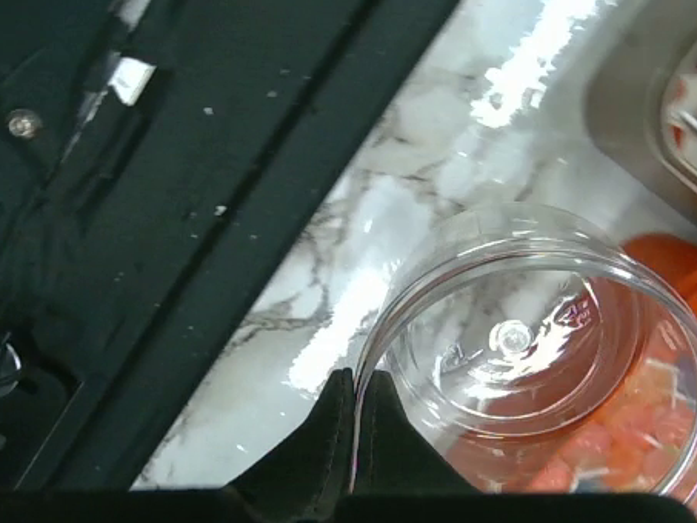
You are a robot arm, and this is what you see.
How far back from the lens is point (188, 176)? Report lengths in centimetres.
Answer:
23.9 centimetres
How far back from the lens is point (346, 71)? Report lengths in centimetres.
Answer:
22.8 centimetres
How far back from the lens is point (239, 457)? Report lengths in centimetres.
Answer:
27.0 centimetres
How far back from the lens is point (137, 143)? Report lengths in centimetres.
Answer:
23.5 centimetres
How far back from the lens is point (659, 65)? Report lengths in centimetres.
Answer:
18.1 centimetres
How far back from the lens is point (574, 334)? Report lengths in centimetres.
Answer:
19.7 centimetres
